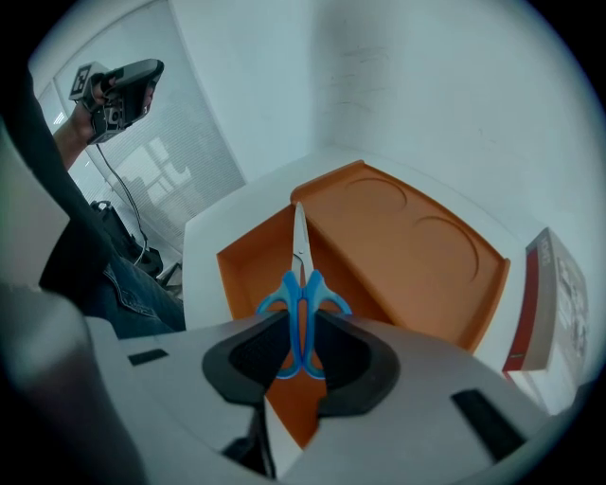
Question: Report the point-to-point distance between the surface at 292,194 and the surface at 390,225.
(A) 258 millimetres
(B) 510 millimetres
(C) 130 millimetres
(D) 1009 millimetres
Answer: (C)

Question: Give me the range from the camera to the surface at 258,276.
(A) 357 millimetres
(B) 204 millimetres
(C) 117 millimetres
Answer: (B)

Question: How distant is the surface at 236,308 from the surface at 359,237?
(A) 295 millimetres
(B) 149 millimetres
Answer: (B)

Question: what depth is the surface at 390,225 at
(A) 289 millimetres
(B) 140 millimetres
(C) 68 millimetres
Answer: (B)

